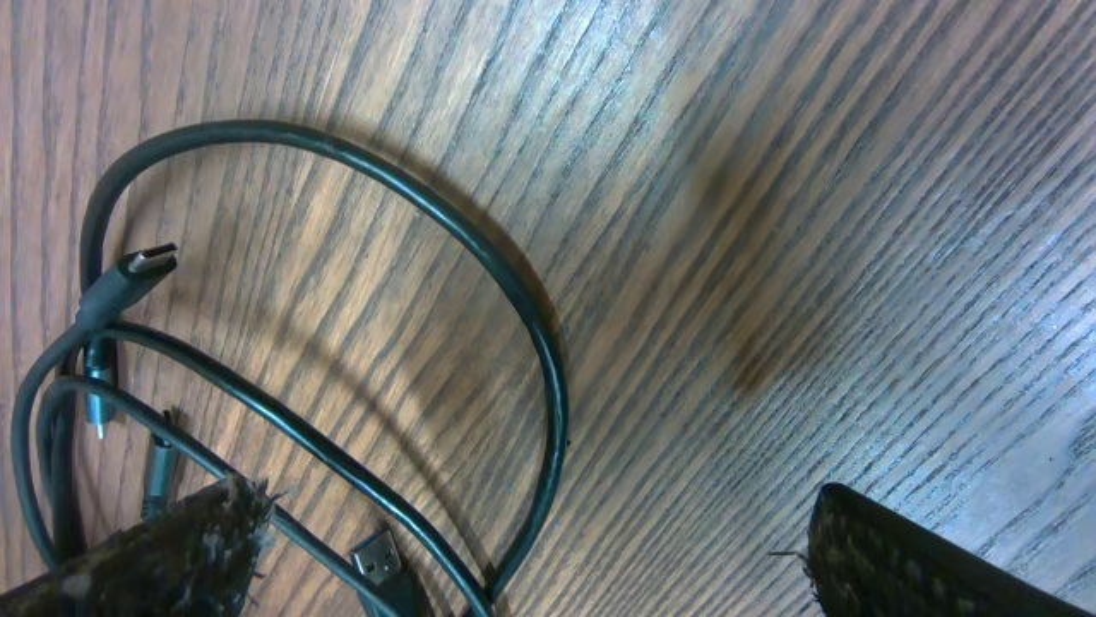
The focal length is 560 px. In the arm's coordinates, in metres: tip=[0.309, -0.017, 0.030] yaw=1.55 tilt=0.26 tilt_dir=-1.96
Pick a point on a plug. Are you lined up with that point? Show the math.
Plug: pixel (379, 563)
Going straight down, the gripper lands at: (585, 398)
Error right in the picture: about -0.060 m
Error up in the picture: about -0.061 m
Picture right, in the arm's axes = (cos(yaw), sin(yaw)) = (cos(1.55), sin(1.55)) = (0.021, 1.000)
Picture up, in the arm's axes = (-sin(yaw), cos(yaw)) = (-1.000, 0.021)
Move = error right * picture right + error up * picture up = -0.060 * (0.021, 1.000) + (-0.061) * (-1.000, 0.021) = (0.060, -0.061) m
Target = tip + move = (0.309, -0.017) + (0.060, -0.061) = (0.369, -0.078) m
Distance to move = sqrt(0.060^2 + (-0.061)^2) = 0.086 m
Lined up (within 0.02 m)? 0.086 >= 0.02, so no
